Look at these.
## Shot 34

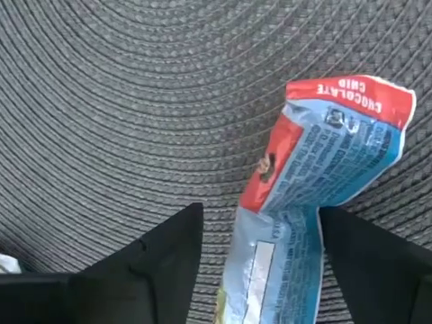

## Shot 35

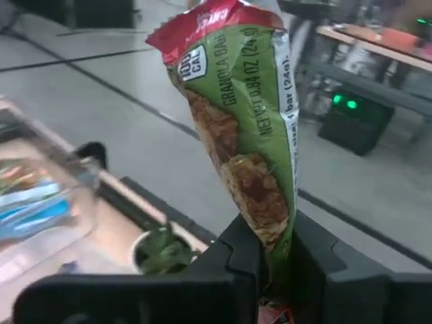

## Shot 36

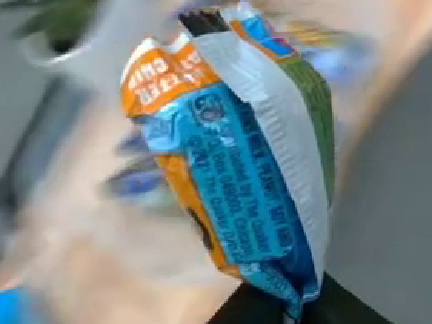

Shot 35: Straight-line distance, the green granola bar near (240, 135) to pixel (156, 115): 226.8 cm.
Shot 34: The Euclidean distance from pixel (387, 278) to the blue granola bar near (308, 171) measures 3.3 cm.
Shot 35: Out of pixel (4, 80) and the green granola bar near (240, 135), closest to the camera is the green granola bar near (240, 135).
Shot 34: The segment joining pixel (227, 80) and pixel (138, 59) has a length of 3.6 cm.
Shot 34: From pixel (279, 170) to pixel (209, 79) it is 4.3 cm.
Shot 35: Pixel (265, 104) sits 6.9 cm from the camera.
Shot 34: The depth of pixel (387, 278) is 6.5 cm.
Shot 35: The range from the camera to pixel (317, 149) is 222.9 cm.
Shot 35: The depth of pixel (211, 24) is 6.9 cm.
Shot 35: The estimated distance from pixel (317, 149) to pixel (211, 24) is 230.1 cm.
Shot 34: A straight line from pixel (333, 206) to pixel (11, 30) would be 14.7 cm long.
